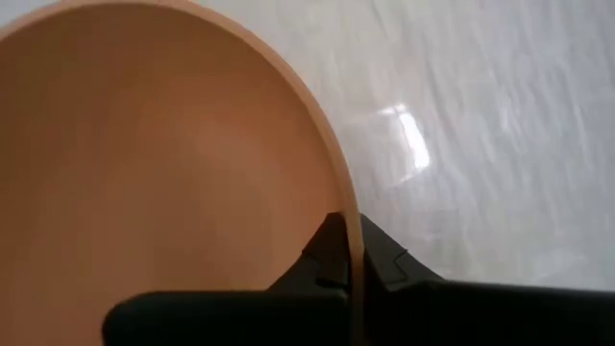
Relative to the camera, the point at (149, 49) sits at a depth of 117 millimetres.
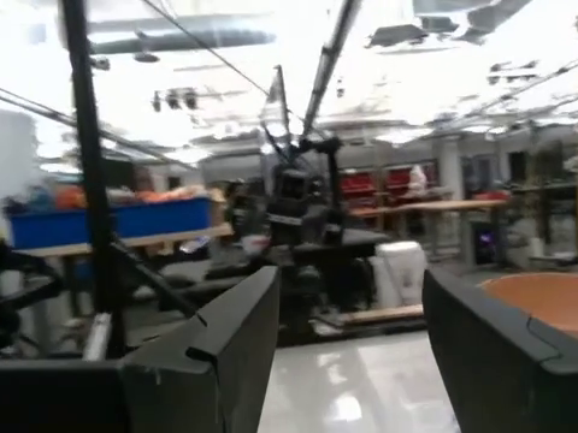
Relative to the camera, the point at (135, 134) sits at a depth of 4645 millimetres.
